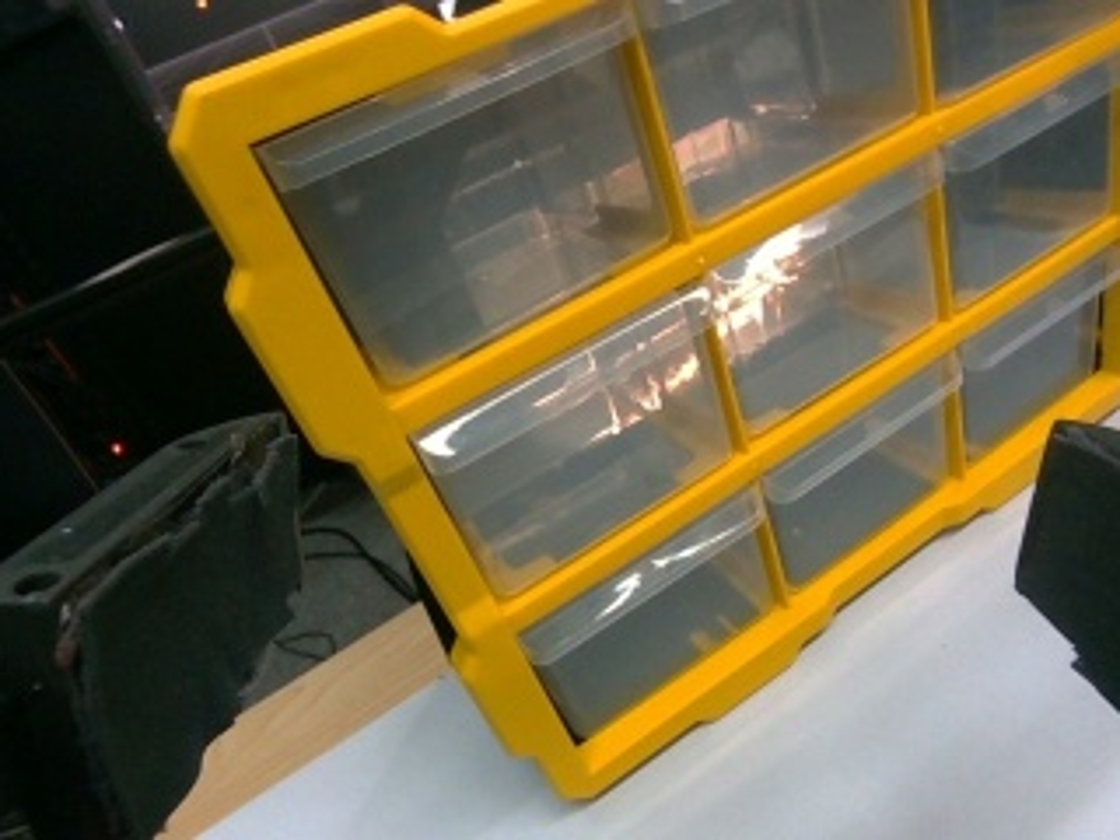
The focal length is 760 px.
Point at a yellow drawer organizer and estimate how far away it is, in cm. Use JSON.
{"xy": [684, 292], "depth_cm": 27.2}
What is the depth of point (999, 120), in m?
0.31
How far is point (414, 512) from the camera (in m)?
0.25
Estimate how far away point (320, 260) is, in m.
0.22
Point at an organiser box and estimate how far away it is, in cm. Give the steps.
Position in the image: (467, 190)
Edge pixels: (437, 70), (544, 309)
Apparent size = sqrt((544 - 437)^2 + (309 - 70)^2) = 262 px
Actual size ≈ 8.1 cm
Depth = focal length * actual size / apparent size = 760 * 8.1 / 262 = 23.5 cm
